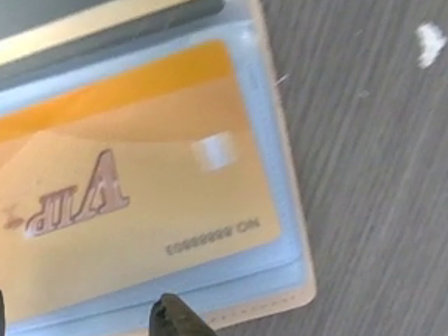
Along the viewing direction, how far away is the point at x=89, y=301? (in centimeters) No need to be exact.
18 cm
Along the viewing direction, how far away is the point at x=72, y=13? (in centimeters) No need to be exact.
16 cm
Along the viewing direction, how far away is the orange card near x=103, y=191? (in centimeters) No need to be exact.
17 cm
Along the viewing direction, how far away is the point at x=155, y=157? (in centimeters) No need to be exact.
17 cm
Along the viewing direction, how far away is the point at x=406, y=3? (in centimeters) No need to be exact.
18 cm
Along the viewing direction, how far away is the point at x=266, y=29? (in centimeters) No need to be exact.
18 cm
